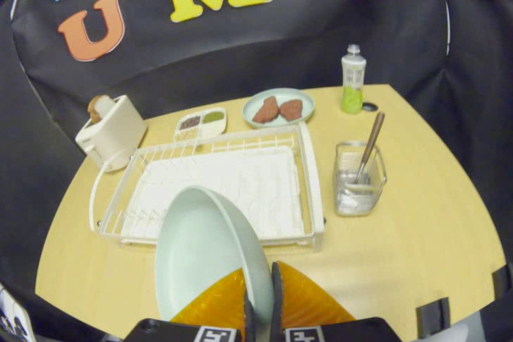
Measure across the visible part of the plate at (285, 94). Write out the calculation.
Real size ≈ 20.1 cm
Opposite edges: (243, 111), (314, 103)
Size in pixels = √((314 - 243)² + (111 - 103)²) = 71 px
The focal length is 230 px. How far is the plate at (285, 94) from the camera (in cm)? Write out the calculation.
Depth = focal length × real size / size in pixels = 230 × 20.1 / 71 = 65.1 cm
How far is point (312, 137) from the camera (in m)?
0.52
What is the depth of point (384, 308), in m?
0.23
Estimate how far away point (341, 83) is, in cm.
73.8
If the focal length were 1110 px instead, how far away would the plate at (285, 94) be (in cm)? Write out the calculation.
Depth = focal length × real size / size in pixels = 1110 × 20.1 / 71 = 314.2 cm
